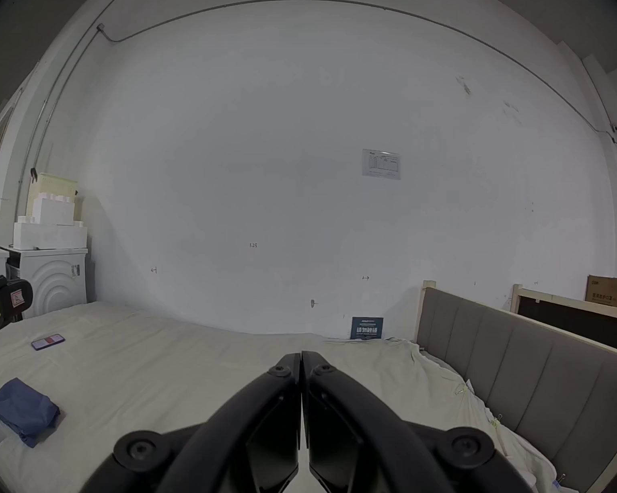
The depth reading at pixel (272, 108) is 1.2 m.
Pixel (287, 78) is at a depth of 1.2 m.
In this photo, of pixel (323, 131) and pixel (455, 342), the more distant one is pixel (323, 131).
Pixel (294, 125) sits 1.2 m from the camera.
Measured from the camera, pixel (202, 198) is 1.2 m away.
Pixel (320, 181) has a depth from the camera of 1.2 m.
